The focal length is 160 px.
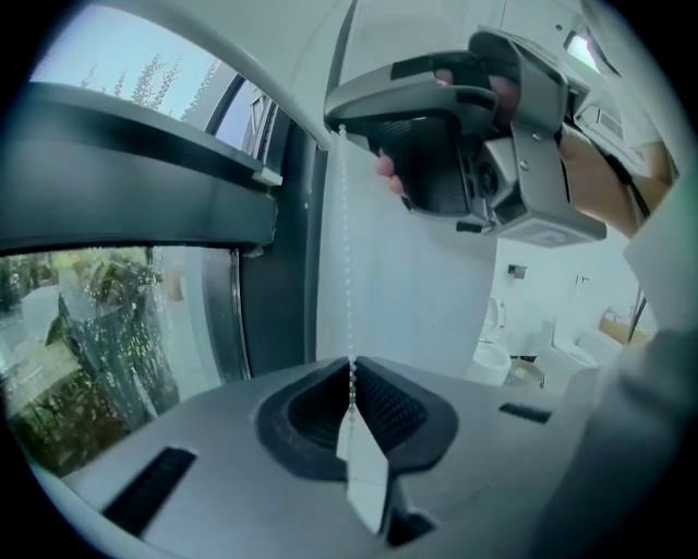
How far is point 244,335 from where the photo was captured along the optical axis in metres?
0.260

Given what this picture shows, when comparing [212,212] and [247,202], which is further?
[247,202]

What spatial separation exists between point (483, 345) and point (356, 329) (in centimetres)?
153.8

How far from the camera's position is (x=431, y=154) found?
0.090 metres

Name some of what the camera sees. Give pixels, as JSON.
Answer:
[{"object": "window glass", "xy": [98, 326]}, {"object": "bead chain", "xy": [349, 273]}]

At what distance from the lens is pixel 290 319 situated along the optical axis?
0.717ft

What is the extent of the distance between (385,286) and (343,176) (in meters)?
0.163

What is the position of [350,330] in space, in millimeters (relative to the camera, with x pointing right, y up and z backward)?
(1, -75, -231)

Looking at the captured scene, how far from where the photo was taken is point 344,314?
9.13 inches

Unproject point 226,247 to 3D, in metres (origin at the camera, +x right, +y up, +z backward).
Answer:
(-0.191, 0.048, -0.217)

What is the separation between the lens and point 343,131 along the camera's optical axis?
0.315 ft

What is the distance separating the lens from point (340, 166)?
20.7 cm

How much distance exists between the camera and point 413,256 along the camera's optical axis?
7.58 inches

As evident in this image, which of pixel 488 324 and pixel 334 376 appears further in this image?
pixel 488 324

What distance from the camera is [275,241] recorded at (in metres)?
0.210

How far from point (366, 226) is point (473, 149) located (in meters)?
0.144

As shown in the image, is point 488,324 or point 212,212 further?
point 488,324

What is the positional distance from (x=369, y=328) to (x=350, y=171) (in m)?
0.219
